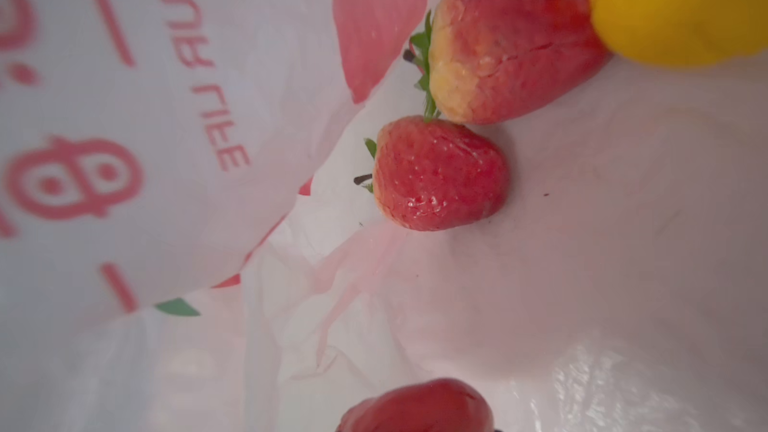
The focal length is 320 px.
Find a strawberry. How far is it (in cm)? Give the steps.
Location: (439, 186)
Edge pixels: (373, 173), (509, 174)
Apparent size = √((509 - 373)² + (174 - 173)²) = 136 px
Real size ≈ 5.8 cm
Depth = focal length · real size / apparent size = 320 · 5.8 / 136 = 13.6 cm
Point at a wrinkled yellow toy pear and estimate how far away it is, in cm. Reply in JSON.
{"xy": [673, 14], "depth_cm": 7.7}
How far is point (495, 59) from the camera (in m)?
0.11
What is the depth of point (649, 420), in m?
0.11
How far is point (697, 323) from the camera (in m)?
0.10
